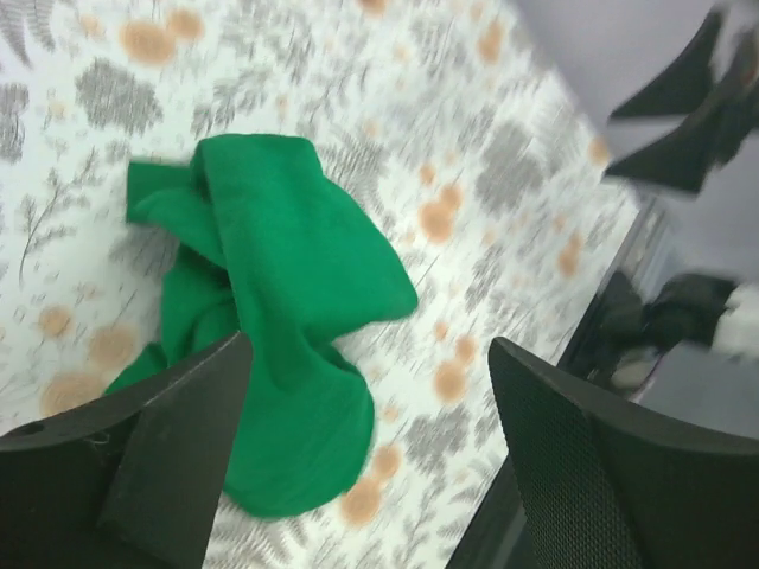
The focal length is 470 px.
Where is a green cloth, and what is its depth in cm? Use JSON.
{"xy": [282, 261], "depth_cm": 29.2}
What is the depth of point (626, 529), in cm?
7.0
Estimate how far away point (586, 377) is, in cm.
59.1
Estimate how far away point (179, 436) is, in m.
0.098
